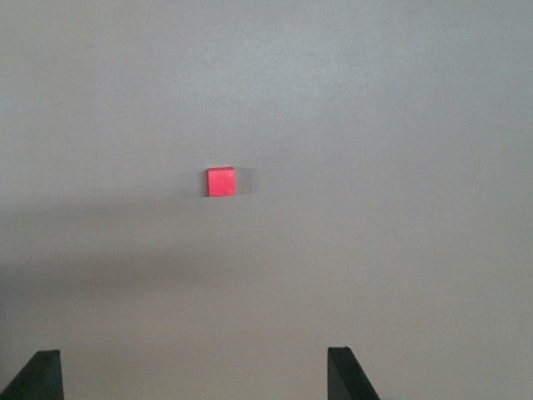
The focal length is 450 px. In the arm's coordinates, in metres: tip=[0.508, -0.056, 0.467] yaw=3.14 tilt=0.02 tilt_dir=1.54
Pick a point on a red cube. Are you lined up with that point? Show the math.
Red cube: at (220, 177)
Spot straight below the gripper: (214, 190)
Error right in the picture ≈ 0.009 m
Error up in the picture ≈ 0.017 m
Picture right, in the arm's axes = (cos(yaw), sin(yaw)) = (cos(3.14), sin(3.14)) = (-1.000, 0.002)
Picture up, in the arm's axes = (-sin(yaw), cos(yaw)) = (-0.002, -1.000)
Move = error right · picture right + error up · picture up = 0.009 · (-1.000, 0.002) + 0.017 · (-0.002, -1.000) = (-0.009, -0.017) m
Target = tip + move = (0.508, -0.056) + (-0.009, -0.017) = (0.499, -0.073) m
Length of the move = √((-0.009)² + (-0.017)²) = 0.019 m
Lined up (within 0.02 m)? 0.019 < 0.02, so yes
